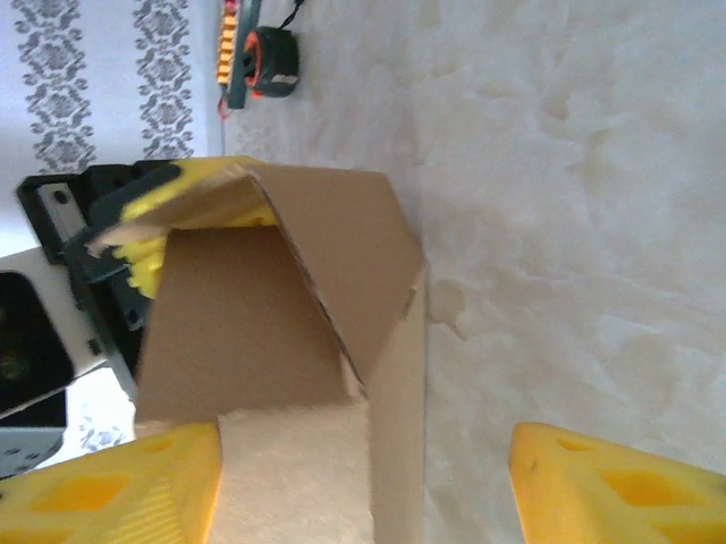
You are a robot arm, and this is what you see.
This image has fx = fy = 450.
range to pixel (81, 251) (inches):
6
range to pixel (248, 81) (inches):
15
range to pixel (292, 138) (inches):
16
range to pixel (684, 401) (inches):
5
